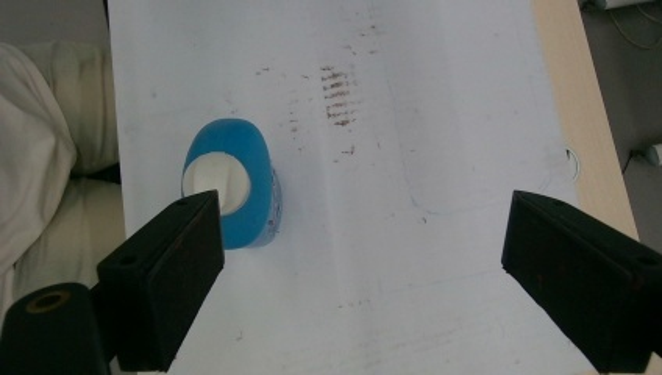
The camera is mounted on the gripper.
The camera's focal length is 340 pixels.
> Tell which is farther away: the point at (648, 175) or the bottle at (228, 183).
the point at (648, 175)
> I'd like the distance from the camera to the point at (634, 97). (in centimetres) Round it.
126 cm
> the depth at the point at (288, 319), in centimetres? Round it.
35 cm
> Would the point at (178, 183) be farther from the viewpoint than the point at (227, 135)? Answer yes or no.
yes
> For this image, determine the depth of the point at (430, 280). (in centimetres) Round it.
37 cm
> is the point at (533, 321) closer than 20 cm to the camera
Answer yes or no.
no
